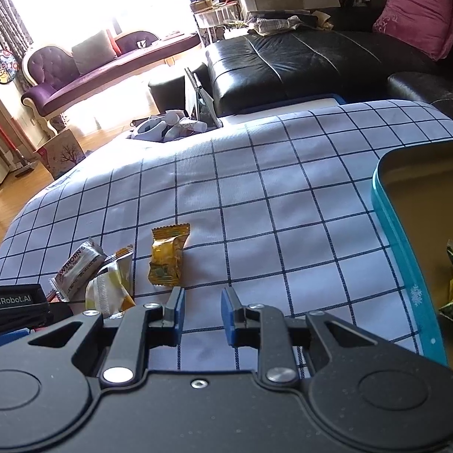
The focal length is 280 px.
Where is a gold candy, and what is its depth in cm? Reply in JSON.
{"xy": [167, 260], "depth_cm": 21.0}
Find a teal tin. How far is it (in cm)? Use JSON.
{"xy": [395, 239], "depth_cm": 15.7}
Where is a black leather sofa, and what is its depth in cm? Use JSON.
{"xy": [310, 61], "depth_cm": 92.9}
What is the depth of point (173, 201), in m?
0.26
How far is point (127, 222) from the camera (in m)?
0.27
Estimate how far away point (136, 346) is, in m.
0.07
